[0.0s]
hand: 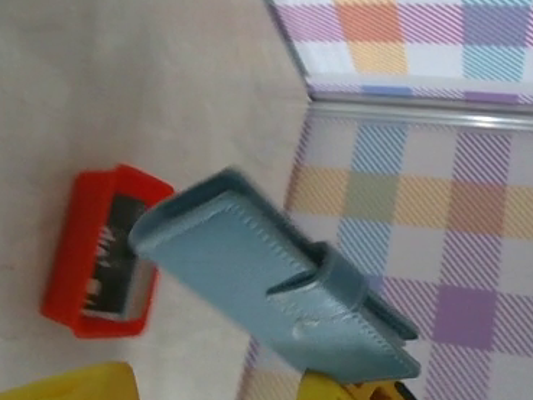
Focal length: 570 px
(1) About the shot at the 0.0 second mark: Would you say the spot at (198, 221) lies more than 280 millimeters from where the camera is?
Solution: No.
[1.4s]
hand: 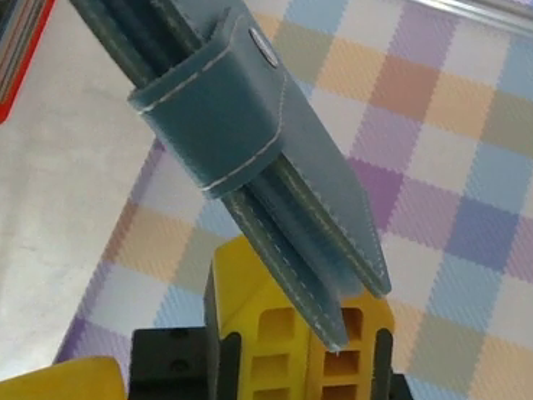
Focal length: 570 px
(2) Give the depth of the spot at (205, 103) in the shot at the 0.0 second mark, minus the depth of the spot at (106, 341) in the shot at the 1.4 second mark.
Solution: -184 millimeters.
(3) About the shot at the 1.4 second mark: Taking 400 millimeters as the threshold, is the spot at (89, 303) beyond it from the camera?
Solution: Yes.
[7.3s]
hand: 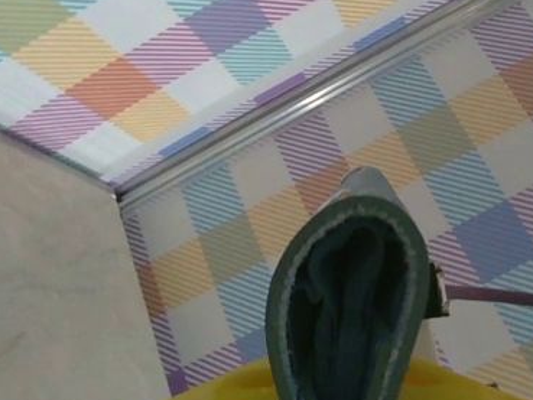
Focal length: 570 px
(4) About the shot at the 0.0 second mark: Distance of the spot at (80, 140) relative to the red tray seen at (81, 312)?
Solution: Around 133 millimeters.
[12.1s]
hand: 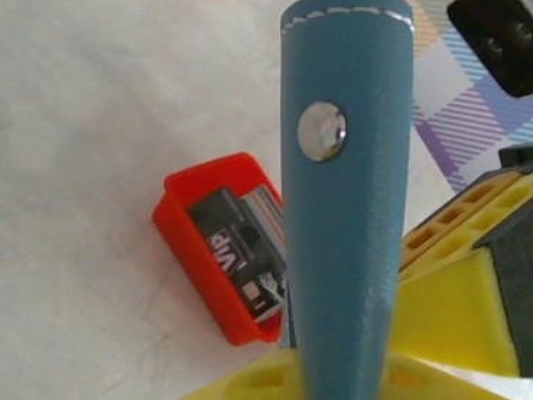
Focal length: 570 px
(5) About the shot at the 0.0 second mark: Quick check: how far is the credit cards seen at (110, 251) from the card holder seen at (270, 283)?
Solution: Around 311 millimeters.
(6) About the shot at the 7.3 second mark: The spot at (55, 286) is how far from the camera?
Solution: Around 668 millimeters.
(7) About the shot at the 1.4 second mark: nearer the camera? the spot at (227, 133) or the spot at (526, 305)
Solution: The spot at (227, 133).
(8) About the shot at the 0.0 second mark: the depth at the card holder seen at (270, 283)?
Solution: Around 179 millimeters.
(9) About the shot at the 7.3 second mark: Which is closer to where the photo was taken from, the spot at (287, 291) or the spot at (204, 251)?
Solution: The spot at (287, 291).
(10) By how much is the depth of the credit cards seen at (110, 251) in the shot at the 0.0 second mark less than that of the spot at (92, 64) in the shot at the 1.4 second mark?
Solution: 122 millimeters.
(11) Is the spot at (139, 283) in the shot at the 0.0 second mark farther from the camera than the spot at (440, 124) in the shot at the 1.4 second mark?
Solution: No.
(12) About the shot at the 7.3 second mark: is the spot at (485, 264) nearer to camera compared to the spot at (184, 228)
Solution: Yes.
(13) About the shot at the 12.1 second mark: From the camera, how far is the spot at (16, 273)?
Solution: Around 344 millimeters.
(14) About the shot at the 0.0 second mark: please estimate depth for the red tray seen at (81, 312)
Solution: Around 450 millimeters.
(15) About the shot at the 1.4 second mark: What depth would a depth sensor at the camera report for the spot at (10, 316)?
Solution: Around 618 millimeters.
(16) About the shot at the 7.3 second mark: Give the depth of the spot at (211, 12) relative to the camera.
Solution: Around 701 millimeters.
